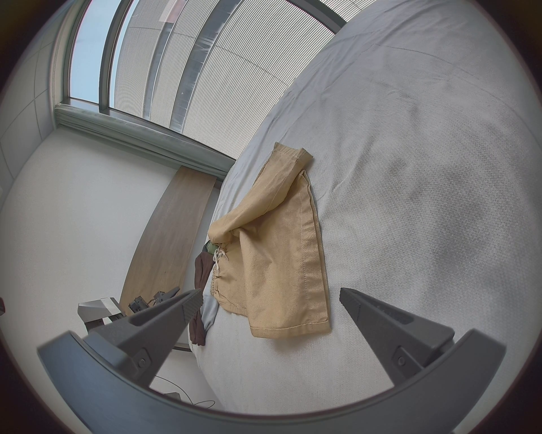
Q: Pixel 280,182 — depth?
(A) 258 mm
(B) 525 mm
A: (A) 258 mm
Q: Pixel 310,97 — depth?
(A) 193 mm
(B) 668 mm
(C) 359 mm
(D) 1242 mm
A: (C) 359 mm
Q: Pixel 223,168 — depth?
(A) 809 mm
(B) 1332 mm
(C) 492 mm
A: (B) 1332 mm
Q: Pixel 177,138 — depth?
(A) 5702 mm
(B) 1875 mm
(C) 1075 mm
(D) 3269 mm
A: (C) 1075 mm
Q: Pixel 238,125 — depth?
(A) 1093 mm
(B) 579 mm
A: (A) 1093 mm
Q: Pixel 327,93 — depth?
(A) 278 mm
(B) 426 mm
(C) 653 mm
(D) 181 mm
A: (A) 278 mm
